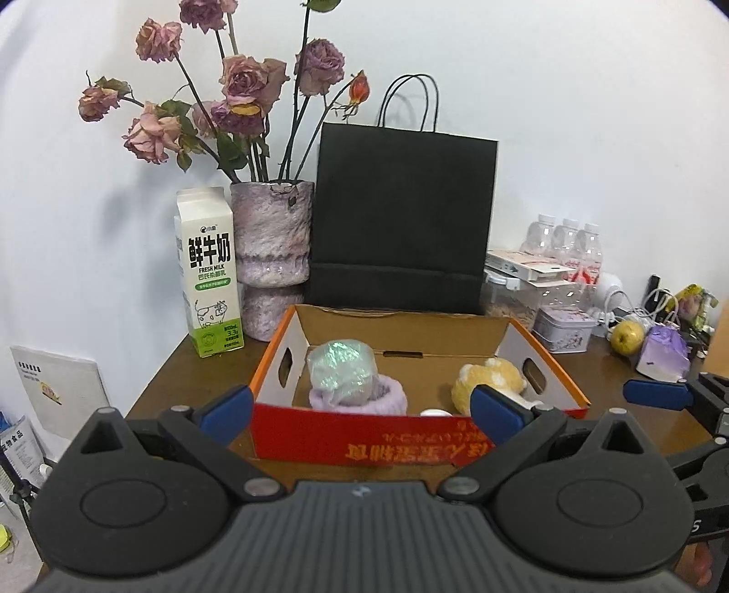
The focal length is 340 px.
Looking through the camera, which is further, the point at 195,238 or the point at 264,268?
the point at 264,268

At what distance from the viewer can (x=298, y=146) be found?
502 mm

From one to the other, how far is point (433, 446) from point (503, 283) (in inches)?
11.67

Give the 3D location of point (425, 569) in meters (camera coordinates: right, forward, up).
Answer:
(0.009, 0.038, -0.039)

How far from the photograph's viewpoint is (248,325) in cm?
50.3

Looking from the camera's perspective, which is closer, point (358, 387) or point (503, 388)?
point (358, 387)

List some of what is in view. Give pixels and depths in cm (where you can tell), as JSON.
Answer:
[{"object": "yellow-and-white plush toy", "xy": [490, 379]}, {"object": "brown wooden table", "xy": [182, 365], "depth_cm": 42.3}, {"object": "black paper bag", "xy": [401, 219], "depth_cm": 45.8}, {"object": "milk carton", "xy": [210, 274], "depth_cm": 41.7}, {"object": "open cardboard box", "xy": [378, 438], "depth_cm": 27.2}]

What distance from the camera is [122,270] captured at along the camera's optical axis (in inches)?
22.09

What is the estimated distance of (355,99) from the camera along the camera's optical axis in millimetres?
300

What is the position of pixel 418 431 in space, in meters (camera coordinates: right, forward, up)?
(0.047, 0.269, -0.107)

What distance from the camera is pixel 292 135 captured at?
0.382 meters

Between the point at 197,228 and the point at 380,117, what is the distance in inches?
13.14

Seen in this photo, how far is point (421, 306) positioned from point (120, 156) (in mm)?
619

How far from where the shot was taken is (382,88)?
48.3 cm

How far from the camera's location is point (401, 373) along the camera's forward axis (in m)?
0.450

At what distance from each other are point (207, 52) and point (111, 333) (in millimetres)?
610

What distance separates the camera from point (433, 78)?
47.7 cm

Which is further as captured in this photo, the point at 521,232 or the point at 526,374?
the point at 521,232
